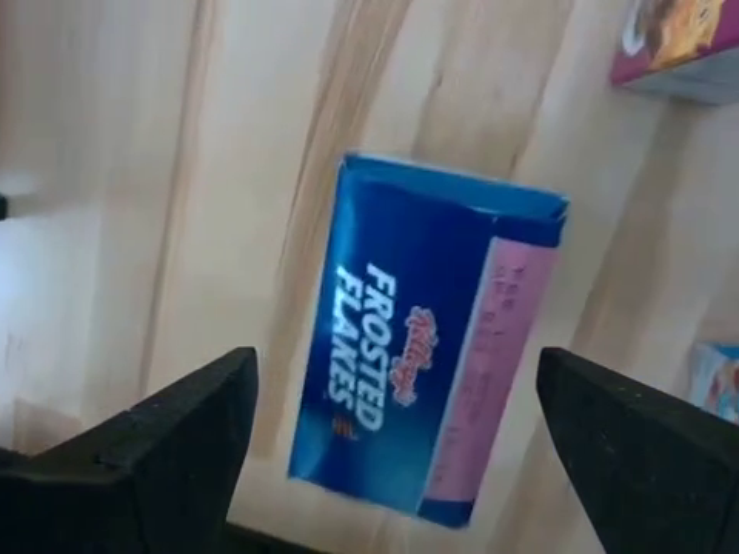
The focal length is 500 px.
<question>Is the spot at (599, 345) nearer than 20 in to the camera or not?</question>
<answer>Yes.</answer>
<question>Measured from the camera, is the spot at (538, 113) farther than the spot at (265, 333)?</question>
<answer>No.</answer>
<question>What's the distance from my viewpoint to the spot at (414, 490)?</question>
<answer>4.0 in.</answer>
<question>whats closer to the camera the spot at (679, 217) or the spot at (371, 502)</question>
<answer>The spot at (371, 502).</answer>
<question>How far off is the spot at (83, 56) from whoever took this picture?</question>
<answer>8.3 in.</answer>
